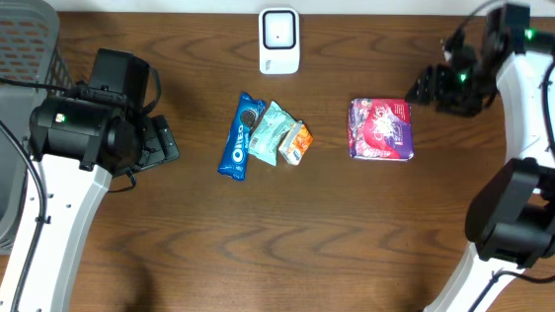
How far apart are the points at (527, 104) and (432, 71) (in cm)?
24.8
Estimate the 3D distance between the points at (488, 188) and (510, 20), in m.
0.299
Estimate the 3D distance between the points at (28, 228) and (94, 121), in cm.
11.2
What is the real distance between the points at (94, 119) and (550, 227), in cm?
50.5
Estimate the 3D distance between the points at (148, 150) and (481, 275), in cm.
45.4
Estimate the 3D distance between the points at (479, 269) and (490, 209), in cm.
9.0
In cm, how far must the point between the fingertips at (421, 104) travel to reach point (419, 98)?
9.0
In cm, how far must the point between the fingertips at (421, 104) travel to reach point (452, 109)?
9.5
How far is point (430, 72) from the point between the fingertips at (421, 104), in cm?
9.5
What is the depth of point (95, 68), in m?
0.482
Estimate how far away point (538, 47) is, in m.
0.600
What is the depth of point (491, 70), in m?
0.646
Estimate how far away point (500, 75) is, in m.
0.617
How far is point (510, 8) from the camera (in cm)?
67.8
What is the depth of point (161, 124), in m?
0.602
